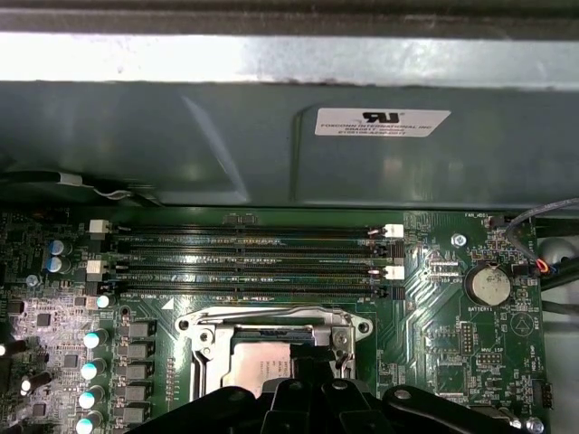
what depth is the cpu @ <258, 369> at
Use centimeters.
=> Approximately 17.8 cm.
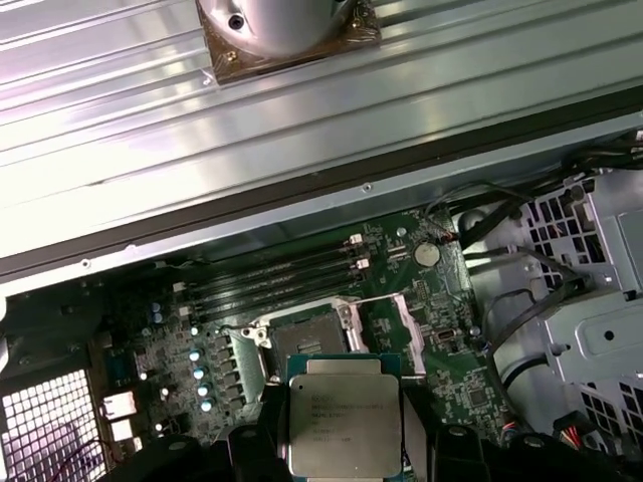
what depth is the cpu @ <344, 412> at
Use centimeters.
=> Approximately 14.8 cm.
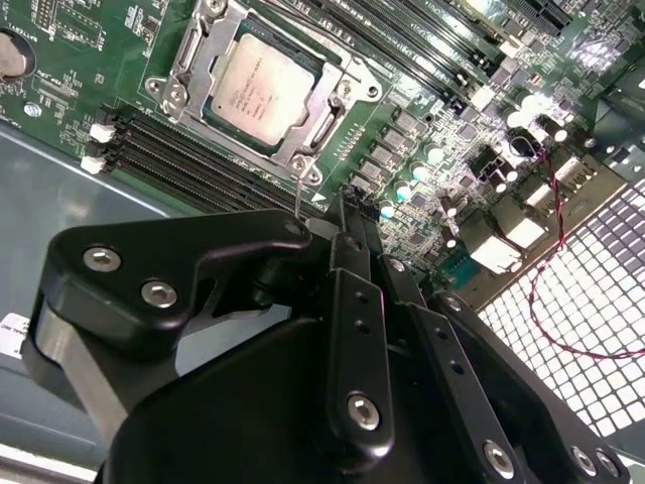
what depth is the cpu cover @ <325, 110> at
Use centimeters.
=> Approximately 19.6 cm.
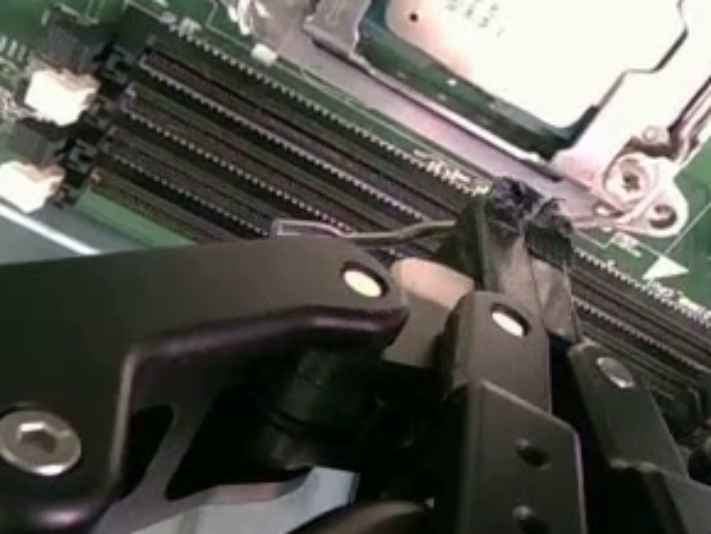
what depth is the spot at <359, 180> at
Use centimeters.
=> Approximately 18.7 cm.
